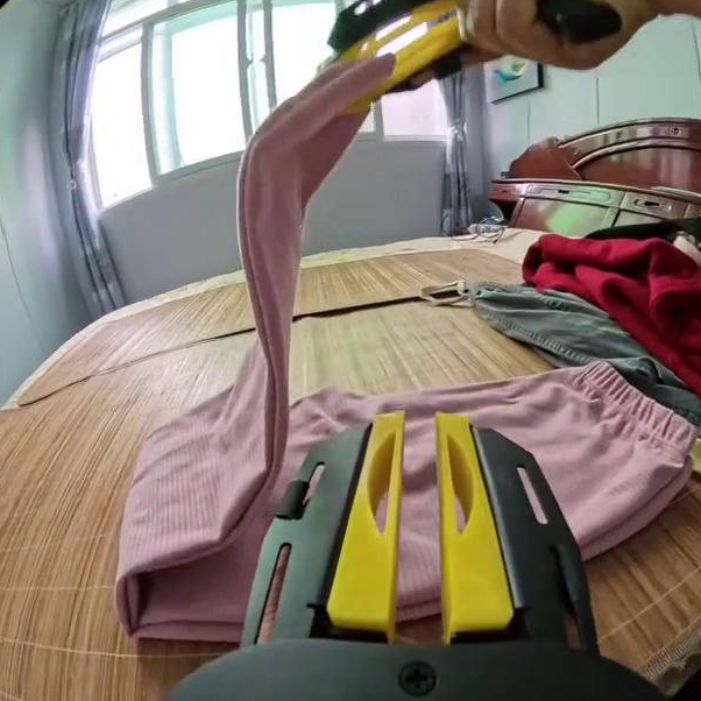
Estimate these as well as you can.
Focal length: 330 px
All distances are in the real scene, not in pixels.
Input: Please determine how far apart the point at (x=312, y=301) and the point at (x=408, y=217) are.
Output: About 1.71 m
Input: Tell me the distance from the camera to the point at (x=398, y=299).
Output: About 0.84 m
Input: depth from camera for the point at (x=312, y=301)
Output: About 0.92 m
